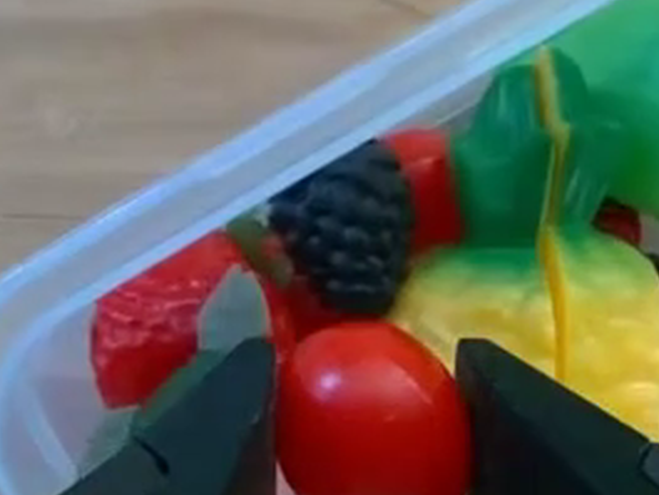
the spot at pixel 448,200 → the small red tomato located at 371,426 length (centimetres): 5
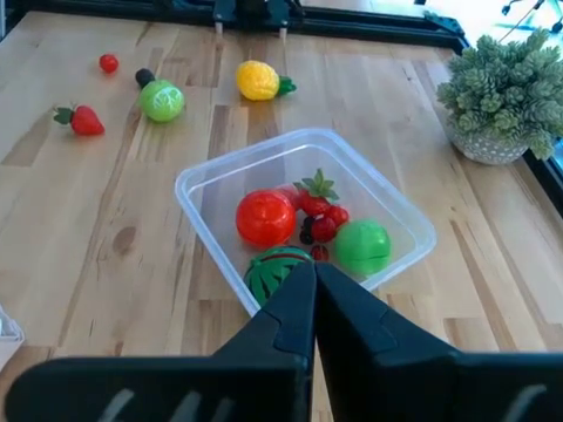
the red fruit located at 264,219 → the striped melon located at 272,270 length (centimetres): 7
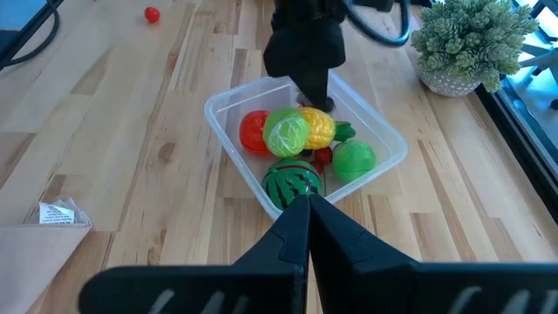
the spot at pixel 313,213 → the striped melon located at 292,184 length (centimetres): 19
